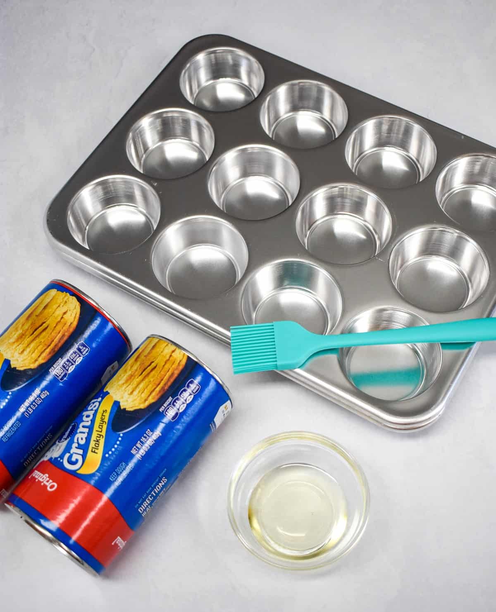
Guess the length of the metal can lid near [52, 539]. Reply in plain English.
Maybe 7.0 cm.
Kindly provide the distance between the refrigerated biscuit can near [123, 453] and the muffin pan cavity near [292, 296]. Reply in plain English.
Best guess: 20.2 cm.
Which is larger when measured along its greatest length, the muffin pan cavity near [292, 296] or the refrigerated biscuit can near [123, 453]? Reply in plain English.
In real life, the refrigerated biscuit can.
